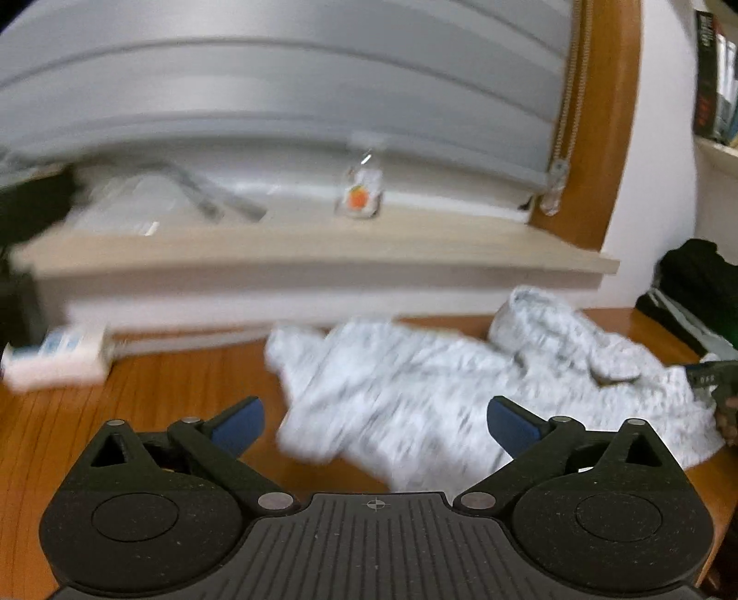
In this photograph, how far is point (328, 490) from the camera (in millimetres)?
200

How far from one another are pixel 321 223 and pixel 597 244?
0.43 meters

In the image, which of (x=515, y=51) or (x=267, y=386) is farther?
(x=515, y=51)

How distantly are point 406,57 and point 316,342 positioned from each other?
0.33 meters

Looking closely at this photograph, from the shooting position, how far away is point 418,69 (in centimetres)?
32.7

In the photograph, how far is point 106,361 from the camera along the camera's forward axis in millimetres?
230

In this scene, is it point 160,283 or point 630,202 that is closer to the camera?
point 160,283

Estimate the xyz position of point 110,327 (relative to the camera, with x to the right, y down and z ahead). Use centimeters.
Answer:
(-27.4, 1.2, 28.0)

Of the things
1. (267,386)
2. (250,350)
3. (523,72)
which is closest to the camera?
(267,386)

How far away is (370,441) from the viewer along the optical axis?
0.22 metres

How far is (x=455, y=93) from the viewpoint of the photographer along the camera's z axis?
35.6 centimetres

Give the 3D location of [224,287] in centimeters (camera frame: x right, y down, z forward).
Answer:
(-14.8, -2.7, 31.5)

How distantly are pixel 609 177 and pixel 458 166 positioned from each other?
0.812ft

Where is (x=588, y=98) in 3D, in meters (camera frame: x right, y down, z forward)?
(0.321, -0.328, 0.369)

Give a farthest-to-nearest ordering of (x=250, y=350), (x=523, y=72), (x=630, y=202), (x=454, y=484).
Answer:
(x=630, y=202)
(x=523, y=72)
(x=250, y=350)
(x=454, y=484)

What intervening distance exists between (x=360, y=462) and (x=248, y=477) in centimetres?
17.0

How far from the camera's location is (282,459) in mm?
214

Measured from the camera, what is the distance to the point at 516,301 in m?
0.34

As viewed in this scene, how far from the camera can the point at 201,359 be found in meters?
0.28

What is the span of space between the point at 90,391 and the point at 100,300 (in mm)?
102

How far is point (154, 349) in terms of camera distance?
272 mm

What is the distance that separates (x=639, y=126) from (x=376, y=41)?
1.557ft
